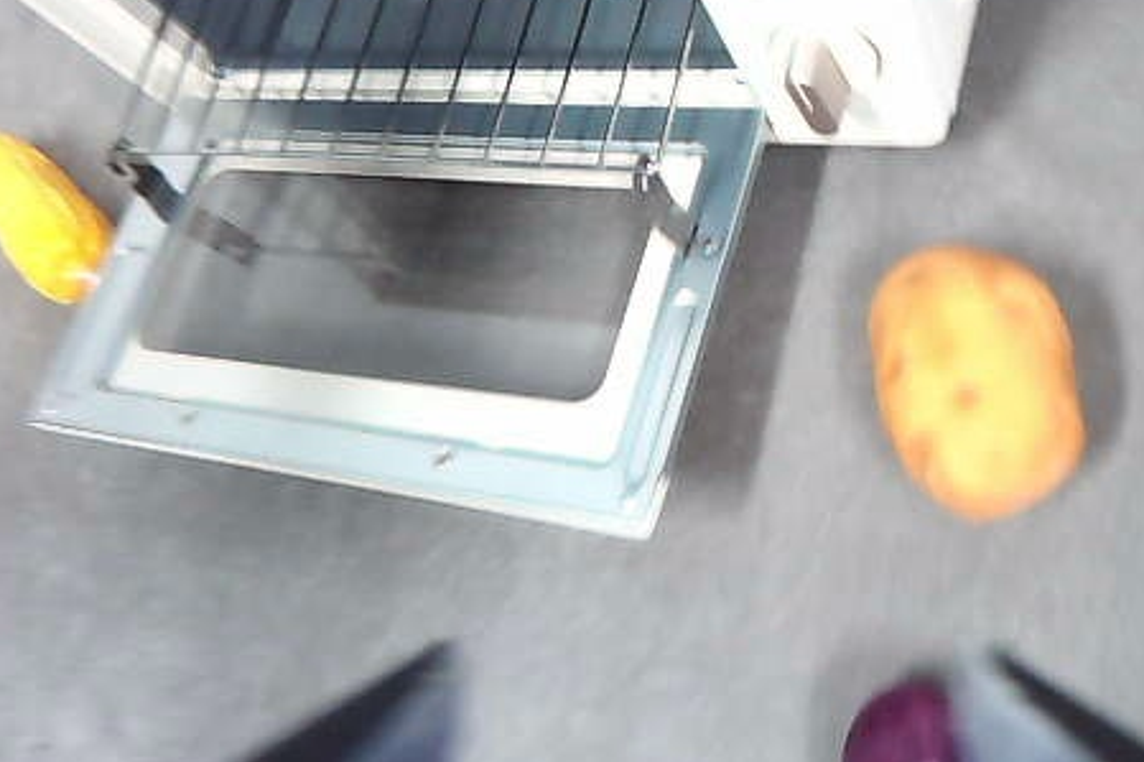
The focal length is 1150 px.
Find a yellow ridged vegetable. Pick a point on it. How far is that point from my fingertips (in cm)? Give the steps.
Where the fingertips would meet: at (727, 668), depth ≈ 13.4 cm
Yellow ridged vegetable: at (49, 228), depth ≈ 52.7 cm
Forward = object depth - fingertip depth = 52.7 - 13.4 = 39.3 cm
Right of the fingertips ≈ -31.0 cm
Down from the fingertips ≈ -12.6 cm
Total distance = √(forward² + right² + down²) = √(39.3² + (-31.0)² + (-12.6)²) = 51.6 cm
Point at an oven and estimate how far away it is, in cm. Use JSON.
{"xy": [462, 87], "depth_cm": 46.1}
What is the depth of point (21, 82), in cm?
62.9
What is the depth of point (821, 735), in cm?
38.2
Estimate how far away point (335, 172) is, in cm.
49.8
